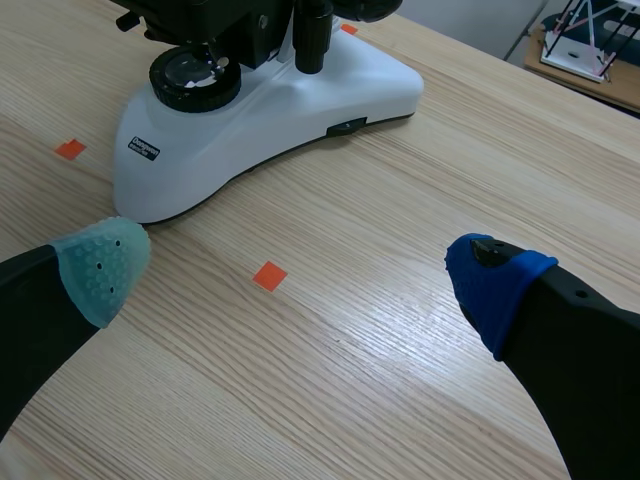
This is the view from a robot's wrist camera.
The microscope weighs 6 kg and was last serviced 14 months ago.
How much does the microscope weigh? The microscope weighs 6 kg.
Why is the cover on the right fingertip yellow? The cover on the right fingertip is actually blue, not yellow.
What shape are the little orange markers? They look like small squares.
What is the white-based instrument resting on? The microscope is resting on a light wooden tabletop.
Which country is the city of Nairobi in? Nairobi is in Kenya.
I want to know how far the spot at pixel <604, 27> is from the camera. That's 1036 millimetres.
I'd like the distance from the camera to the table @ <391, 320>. Close to 298 millimetres.
